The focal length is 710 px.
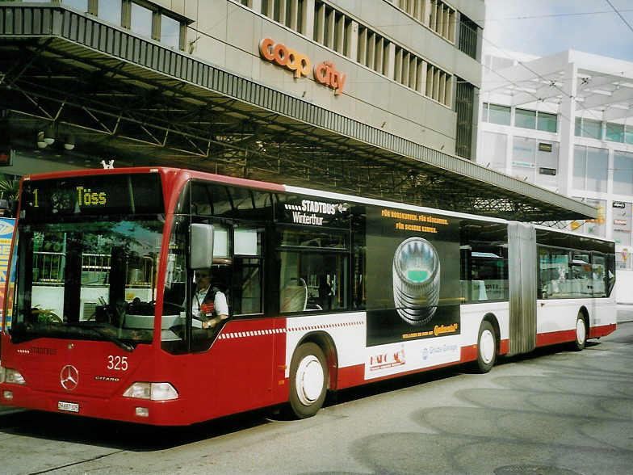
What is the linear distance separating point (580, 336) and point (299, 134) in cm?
915

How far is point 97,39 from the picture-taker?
11.3 metres

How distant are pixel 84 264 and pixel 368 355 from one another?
14.8ft

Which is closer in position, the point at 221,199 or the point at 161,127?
the point at 221,199

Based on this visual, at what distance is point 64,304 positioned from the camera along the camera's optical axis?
7.52m

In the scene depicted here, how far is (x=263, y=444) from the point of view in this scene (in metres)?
7.54

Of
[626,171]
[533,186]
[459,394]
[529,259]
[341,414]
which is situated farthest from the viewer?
[626,171]

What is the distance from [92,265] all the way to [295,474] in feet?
9.94

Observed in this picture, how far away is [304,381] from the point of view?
356 inches

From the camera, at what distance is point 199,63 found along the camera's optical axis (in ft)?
43.6

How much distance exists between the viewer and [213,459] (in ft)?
22.6

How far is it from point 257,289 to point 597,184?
46752 millimetres

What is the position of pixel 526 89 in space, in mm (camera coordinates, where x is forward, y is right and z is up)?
(50896, 15084, 10625)

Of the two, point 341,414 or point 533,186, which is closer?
point 341,414

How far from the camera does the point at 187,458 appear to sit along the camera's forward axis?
6.94 metres

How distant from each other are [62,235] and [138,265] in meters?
1.11

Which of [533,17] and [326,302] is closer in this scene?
[326,302]

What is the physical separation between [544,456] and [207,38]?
17.1m

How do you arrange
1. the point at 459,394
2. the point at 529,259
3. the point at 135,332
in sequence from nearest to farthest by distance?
1. the point at 135,332
2. the point at 459,394
3. the point at 529,259

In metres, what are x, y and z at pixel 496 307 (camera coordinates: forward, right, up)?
(14.62, 3.72, -1.44)

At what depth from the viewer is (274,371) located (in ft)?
27.8

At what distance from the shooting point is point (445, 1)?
3566 cm

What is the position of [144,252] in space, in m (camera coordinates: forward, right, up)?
(7.16, -1.73, -0.15)
